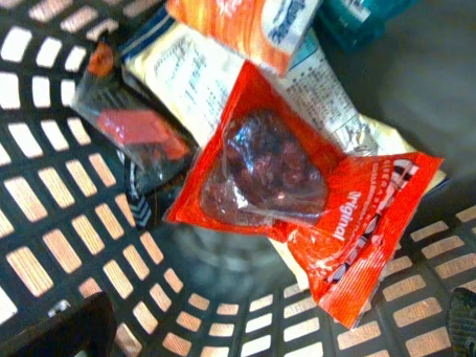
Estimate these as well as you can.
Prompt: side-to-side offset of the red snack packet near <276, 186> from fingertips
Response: Maybe 0.003 meters left.

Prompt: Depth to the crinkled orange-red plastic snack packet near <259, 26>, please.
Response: It's 0.183 meters away.

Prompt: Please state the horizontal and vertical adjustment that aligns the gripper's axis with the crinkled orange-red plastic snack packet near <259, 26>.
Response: Go 0.012 meters left and 0.070 meters up.

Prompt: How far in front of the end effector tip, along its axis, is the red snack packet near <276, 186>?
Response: That'd be 0.107 meters.

